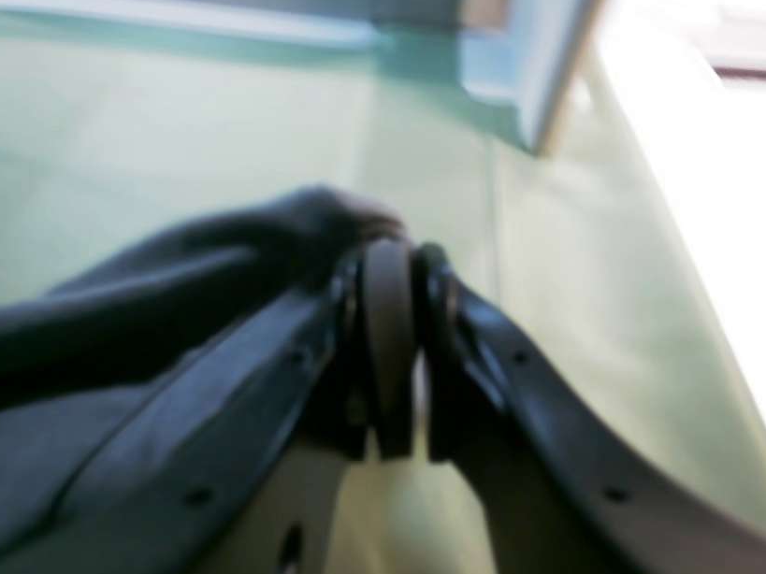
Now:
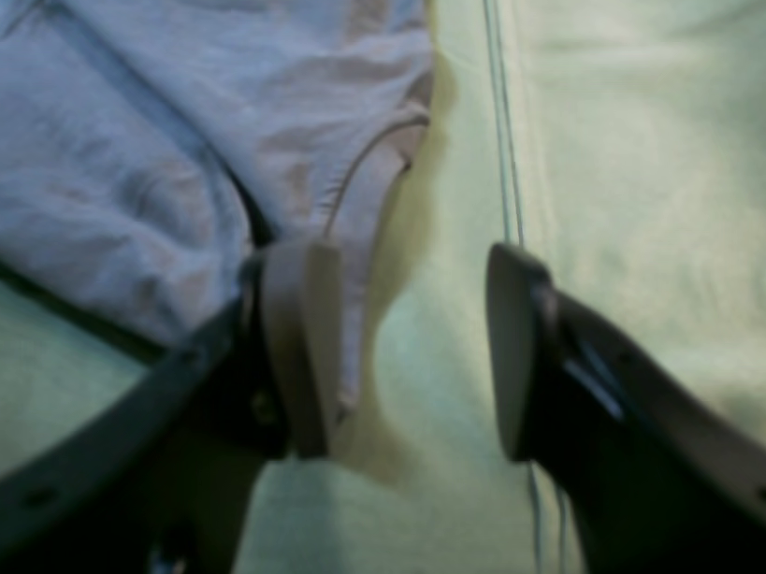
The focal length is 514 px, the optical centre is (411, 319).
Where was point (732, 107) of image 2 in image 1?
[678, 419]
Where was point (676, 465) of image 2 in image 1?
on the gripper
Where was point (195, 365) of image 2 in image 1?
on the gripper
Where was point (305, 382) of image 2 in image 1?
on the gripper
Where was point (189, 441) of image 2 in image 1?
on the gripper
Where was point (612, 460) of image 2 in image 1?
on the gripper
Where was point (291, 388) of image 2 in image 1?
on the gripper
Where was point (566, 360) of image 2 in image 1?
on the gripper
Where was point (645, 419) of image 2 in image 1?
on the gripper
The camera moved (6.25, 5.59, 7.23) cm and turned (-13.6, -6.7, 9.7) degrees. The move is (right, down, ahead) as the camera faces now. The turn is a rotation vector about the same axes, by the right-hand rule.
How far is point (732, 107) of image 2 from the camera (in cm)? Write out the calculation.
Same point in image 1: (678, 419)
Lens distortion: small
Corrected for the turn = (678, 419) rotated by (13.6, 6.7, -9.7) degrees = (761, 244)
Parallax in y = 244 − 107 = 137 px
Pixels from centre = 244 − 319 = -75 px
Depth = (focal length × move down − pixels from centre × move ahead) / parallax = (514 × 5.59 − (-75) × 7.23) / 137 = (2873.26 − (-542.25)) / 137 = 3415.51 / 137 = 24.9 cm
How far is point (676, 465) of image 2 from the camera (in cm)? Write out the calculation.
Same point in image 1: it moves with the camera, so can't triangulate
Depth by eye ≈ 6.0 cm
